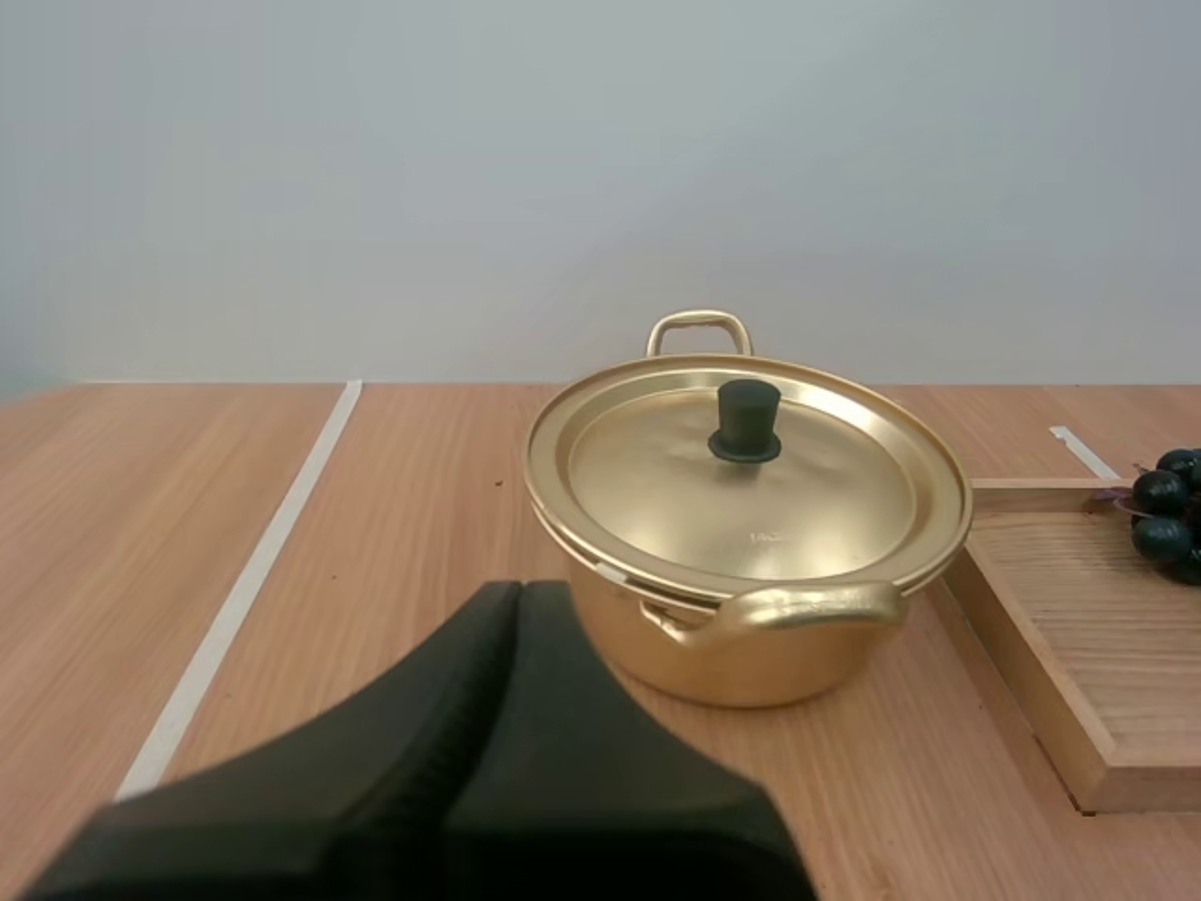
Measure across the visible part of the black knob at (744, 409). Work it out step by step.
Physical size ≈ 3.2 cm
Endpoints: (744, 378), (744, 462)
Apparent size = 462 - 378 = 84 px
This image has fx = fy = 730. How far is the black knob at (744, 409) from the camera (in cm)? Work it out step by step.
Distance from the camera = focal length · physical size / apparent size = 730 · 3.2 / 84 = 27.8 cm
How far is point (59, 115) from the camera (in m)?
0.391
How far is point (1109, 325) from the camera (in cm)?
48.1
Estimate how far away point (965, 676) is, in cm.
28.7
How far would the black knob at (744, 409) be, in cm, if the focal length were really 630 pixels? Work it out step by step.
Distance from the camera = focal length · physical size / apparent size = 630 · 3.2 / 84 = 24.0 cm
